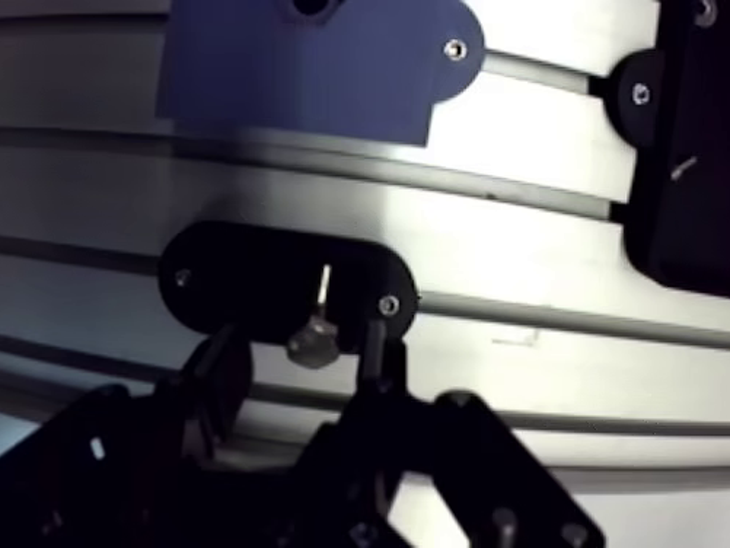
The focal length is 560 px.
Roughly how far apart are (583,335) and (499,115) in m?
0.101

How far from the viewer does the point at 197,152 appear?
21.5cm

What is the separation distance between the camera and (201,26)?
0.134 meters

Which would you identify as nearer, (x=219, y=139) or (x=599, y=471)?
(x=219, y=139)

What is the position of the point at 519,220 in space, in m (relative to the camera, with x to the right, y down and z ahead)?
(0.061, -0.021, 0.217)

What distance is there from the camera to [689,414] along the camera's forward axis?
0.788 ft

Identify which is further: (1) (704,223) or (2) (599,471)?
(2) (599,471)

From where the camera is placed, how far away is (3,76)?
20.1 cm

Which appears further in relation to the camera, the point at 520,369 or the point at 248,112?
the point at 520,369

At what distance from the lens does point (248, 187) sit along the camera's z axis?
215mm

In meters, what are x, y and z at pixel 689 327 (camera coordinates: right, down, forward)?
(0.152, 0.024, 0.230)

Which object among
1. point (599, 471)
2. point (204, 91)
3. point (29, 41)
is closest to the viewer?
point (204, 91)

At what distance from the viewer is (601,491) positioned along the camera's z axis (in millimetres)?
239

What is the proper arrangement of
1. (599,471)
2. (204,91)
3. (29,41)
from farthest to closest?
(599,471) > (29,41) > (204,91)

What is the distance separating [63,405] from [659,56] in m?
0.309

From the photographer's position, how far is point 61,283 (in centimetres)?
22.5

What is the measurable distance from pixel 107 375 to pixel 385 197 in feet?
0.492

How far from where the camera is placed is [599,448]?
24.6 cm

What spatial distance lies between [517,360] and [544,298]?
0.030 m

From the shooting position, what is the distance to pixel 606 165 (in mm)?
211

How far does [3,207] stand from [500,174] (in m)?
0.219

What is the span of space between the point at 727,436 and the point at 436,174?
0.699 feet

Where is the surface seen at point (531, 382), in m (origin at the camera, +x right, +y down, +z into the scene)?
(0.073, 0.048, 0.235)
